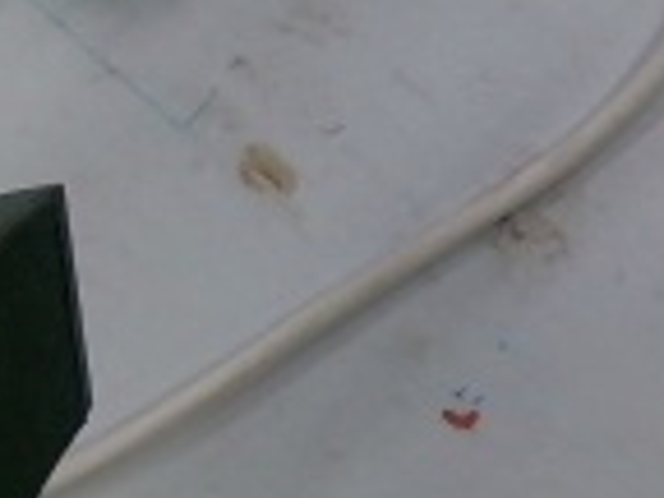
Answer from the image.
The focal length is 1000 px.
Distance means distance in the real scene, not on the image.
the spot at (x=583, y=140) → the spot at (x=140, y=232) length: 11 cm
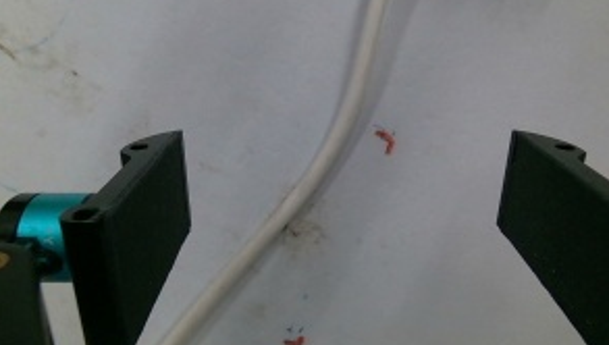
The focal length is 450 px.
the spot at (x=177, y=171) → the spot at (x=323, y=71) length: 10 cm
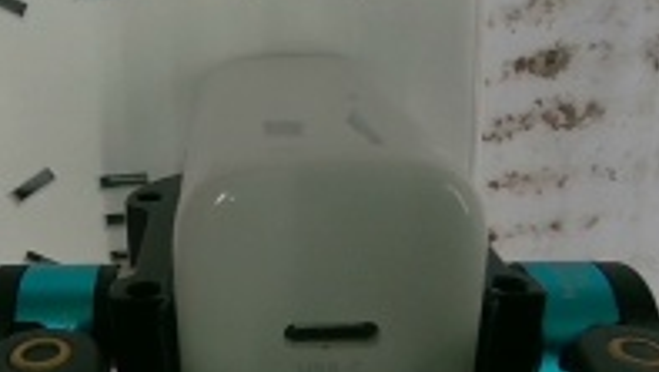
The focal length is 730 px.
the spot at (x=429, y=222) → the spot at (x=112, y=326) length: 4 cm
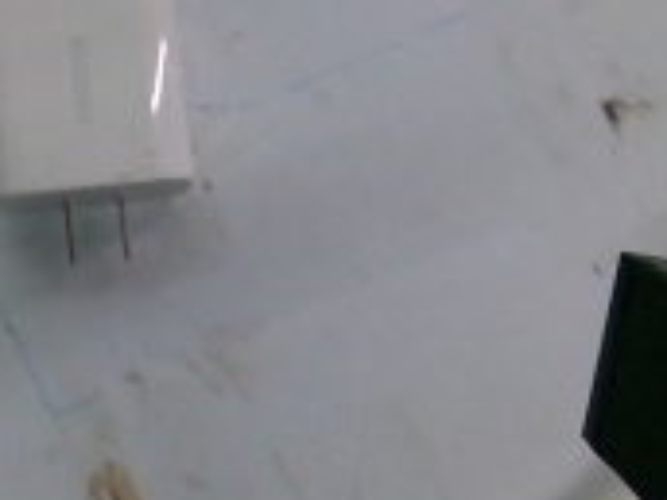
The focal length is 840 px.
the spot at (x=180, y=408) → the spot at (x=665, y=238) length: 14 cm
